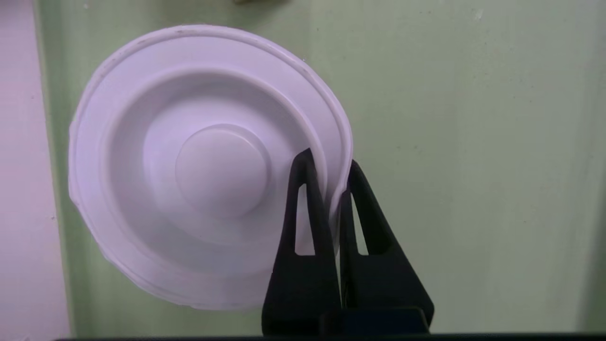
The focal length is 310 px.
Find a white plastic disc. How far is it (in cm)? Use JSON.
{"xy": [205, 105], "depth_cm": 15.7}
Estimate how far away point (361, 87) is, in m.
0.14
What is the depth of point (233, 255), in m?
0.17
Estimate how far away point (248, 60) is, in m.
0.14
